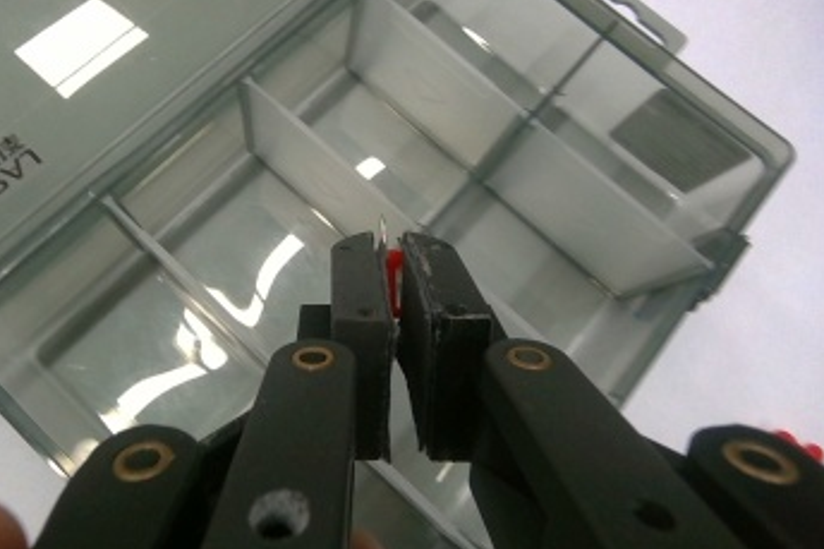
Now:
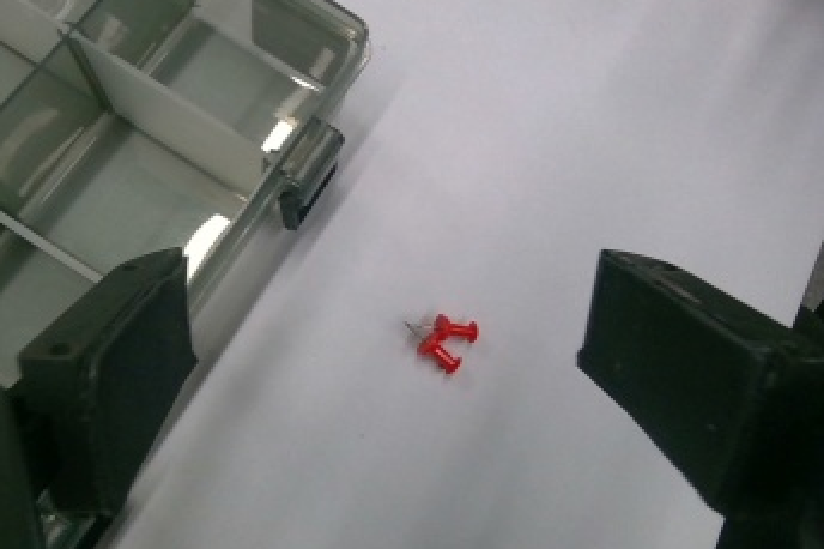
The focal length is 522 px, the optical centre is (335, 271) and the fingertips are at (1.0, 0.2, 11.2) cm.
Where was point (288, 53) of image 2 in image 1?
[669, 167]
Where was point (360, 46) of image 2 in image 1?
[779, 171]
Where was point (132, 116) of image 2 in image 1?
[506, 190]
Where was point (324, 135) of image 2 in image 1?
[735, 243]
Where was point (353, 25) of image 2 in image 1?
[776, 150]
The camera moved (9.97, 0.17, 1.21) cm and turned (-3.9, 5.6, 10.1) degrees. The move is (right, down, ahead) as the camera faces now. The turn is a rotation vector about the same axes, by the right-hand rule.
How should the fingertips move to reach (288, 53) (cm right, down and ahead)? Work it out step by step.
Same point in image 1: (669, 167)
Lens distortion: small
Corrected for the turn = (669, 167) rotated by (3.9, -5.6, -10.1) degrees = (582, 85)
Shift in x = 582 − 288 = 294 px
Pixels from centre = 582 − 335 = 247 px
Depth = (focal length × move right − pixels from centre × move ahead) ÷ shift = (522 × 9.97 − 247 × 1.21) ÷ 294 = (5204.34 − 298.87) ÷ 294 = 4905.47 ÷ 294 = 16.7 cm
Right of the camera = (x − centre x) × depth ÷ focal length = (288 − 335) × 16.7 ÷ 522 = -1.5 cm
Down from the camera = (y − centre y) × depth ÷ focal length = (53 − 271) × 16.7 ÷ 522 = -7.0 cm
Offset = (right, down, depth) − fingertips = (-1.5, -7.0, 16.7) − (1.0, 0.2, 11.2) = (-2.5, -7.2, 5.5) cm
Would the fingertips close on that exact spot? no
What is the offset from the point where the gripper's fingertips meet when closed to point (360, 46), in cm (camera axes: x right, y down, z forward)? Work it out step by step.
Same point in image 1: (779, 171)
Lens distortion: small
Corrected for the turn = (779, 171) rotated by (3.9, -5.6, -10.1) degrees = (680, 74)
Shift in x = 680 − 360 = 320 px
Pixels from centre = 680 − 335 = 345 px
Depth = (focal length × move right − pixels from centre × move ahead) ÷ shift = (522 × 9.97 − 345 × 1.21) ÷ 320 = (5204.34 − 417.45) ÷ 320 = 4786.89 ÷ 320 = 15.0 cm
Right of the camera = (x − centre x) × depth ÷ focal length = (360 − 335) × 15.0 ÷ 522 = 0.7 cm
Down from the camera = (y − centre y) × depth ÷ focal length = (46 − 271) × 15.0 ÷ 522 = -6.5 cm
Offset = (right, down, depth) − fingertips = (0.7, -6.5, 15.0) − (1.0, 0.2, 11.2) = (-0.3, -6.7, 3.8) cm
Would the fingertips close on that exact spot? no
